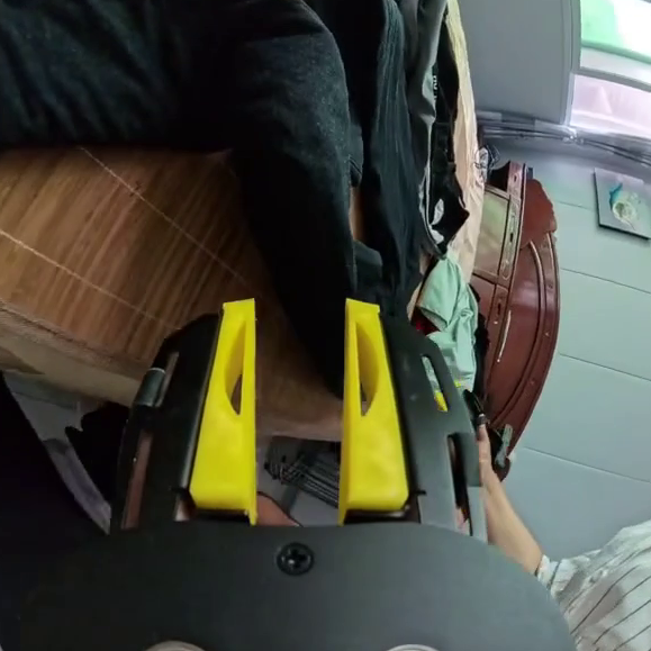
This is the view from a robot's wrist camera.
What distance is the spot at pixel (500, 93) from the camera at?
Maybe 1.89m.
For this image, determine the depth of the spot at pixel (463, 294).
That's 1.12m.
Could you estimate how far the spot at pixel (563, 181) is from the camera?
Depth: 2.05m.
